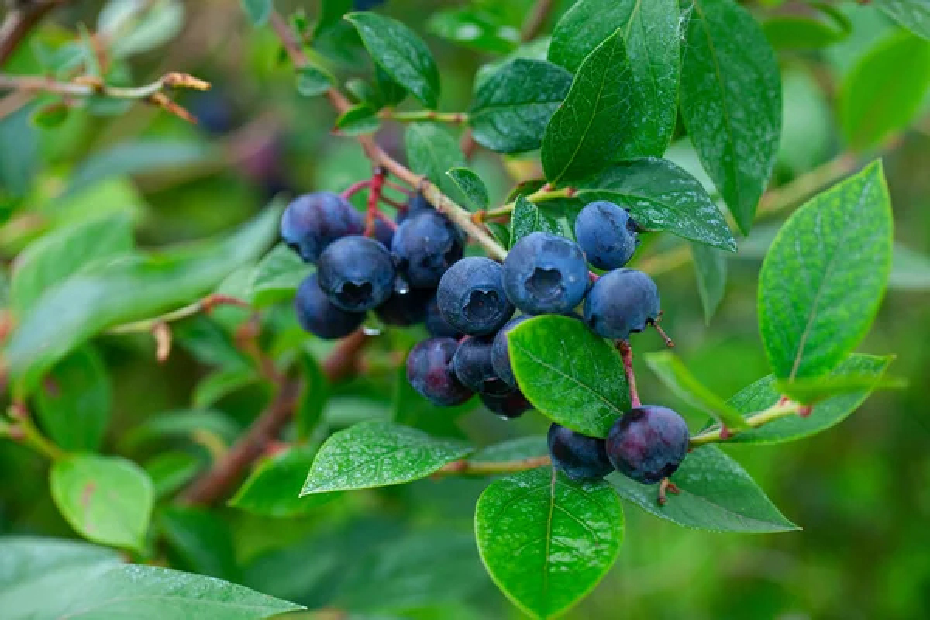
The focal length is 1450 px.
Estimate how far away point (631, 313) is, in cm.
23.9
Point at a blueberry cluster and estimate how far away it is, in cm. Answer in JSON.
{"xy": [485, 310], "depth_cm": 25.3}
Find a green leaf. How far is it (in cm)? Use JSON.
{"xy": [826, 276], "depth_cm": 23.5}
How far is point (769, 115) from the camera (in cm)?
29.8
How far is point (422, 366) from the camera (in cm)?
27.6
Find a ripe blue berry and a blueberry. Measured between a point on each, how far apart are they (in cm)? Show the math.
Ripe blue berry: at (546, 275), depth ≈ 23.9 cm
Blueberry: at (648, 444), depth ≈ 23.8 cm
Gap in the image plane ≈ 3.2 cm
Depth gap = 23.9 - 23.8 = 0.1 cm
Total distance = √(gap in the image plane² + depth gap²) = √(3.2² + 0.1²) = 3.2 cm
